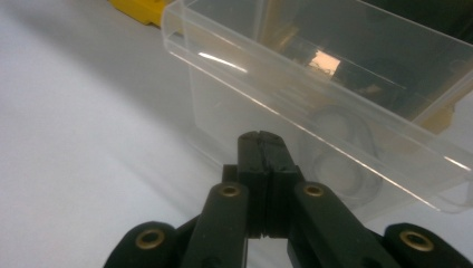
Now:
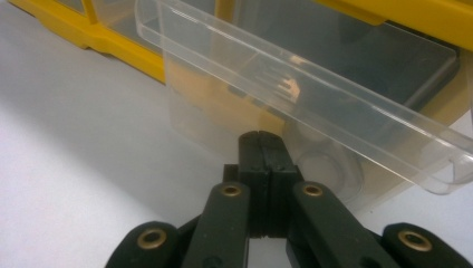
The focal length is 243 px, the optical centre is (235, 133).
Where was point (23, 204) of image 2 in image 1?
[115, 144]
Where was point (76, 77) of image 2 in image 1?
[142, 48]
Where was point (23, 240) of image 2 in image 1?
[119, 169]
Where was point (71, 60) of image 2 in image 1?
[137, 34]
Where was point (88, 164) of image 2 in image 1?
[159, 117]
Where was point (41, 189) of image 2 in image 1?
[126, 134]
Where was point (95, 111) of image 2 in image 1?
[160, 76]
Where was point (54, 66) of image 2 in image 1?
[123, 39]
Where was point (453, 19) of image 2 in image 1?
out of view
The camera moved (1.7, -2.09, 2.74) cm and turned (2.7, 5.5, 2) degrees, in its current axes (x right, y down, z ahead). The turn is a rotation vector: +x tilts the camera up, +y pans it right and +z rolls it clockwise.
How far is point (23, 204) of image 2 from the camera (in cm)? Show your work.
In image 1: (115, 144)
Lens distortion: small
With the camera's turn undone = (115, 144) rotated by (-2.7, -5.5, -2) degrees = (85, 161)
Disparity in x = 85 − 23 = 62 px
Pixels from centre = 85 − 235 = -150 px
Depth = (focal length × move right − pixels from centre × move ahead) ÷ disparity = (243 × 1.7 − (-150) × 2.74) ÷ 62 = (413.1 − (-411)) ÷ 62 = 824.1 ÷ 62 = 13.3 cm
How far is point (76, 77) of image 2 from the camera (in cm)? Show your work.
In image 1: (142, 48)
Lens distortion: small
With the camera's turn undone = (142, 48) rotated by (-2.7, -5.5, -2) degrees = (113, 61)
Disparity in x = 113 − 76 = 37 px
Pixels from centre = 113 − 235 = -122 px
Depth = (focal length × move right − pixels from centre × move ahead) ÷ disparity = (243 × 1.7 − (-122) × 2.74) ÷ 37 = (413.1 − (-334.28)) ÷ 37 = 747.38 ÷ 37 = 20.2 cm
